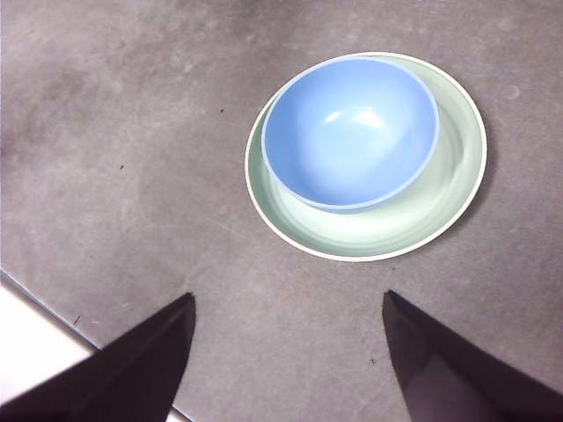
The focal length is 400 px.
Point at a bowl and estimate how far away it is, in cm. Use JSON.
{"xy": [350, 132], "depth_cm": 37.1}
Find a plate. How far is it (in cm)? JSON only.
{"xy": [413, 220], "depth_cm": 32.3}
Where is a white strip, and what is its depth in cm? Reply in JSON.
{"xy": [26, 343], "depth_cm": 36.7}
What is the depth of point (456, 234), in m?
0.32
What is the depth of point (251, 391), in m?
0.31
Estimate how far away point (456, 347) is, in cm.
8.7
